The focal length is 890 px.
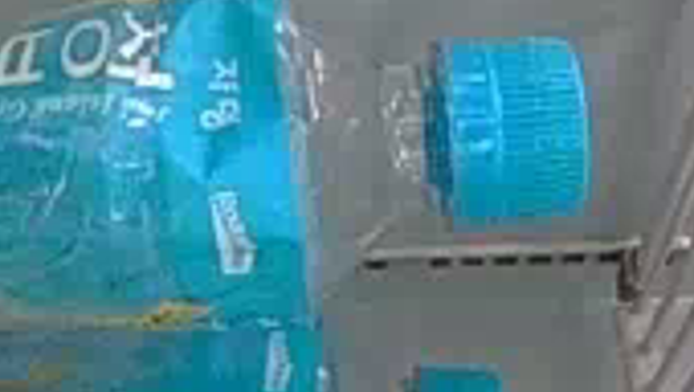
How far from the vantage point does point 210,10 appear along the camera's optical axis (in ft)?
0.41

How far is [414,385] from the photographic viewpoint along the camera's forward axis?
239 mm

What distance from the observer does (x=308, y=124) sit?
125 mm

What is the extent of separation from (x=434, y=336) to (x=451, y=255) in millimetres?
38

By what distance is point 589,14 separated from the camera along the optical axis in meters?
0.29

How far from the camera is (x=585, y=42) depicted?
0.30 m

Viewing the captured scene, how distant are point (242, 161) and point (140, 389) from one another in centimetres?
11.6

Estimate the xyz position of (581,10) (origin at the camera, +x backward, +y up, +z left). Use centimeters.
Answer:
(-28.4, 5.7, -6.9)

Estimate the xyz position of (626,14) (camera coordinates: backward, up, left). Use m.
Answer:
(-0.287, 0.056, -0.083)

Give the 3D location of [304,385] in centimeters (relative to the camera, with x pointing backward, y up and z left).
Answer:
(-22.1, -4.7, 1.1)

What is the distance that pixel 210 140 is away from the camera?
4.85 inches

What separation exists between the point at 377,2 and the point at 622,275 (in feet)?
0.61

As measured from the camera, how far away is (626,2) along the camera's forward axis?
283 mm

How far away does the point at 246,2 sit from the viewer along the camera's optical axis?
127 mm

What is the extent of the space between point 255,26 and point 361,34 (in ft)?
0.54

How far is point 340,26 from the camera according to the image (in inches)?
11.24
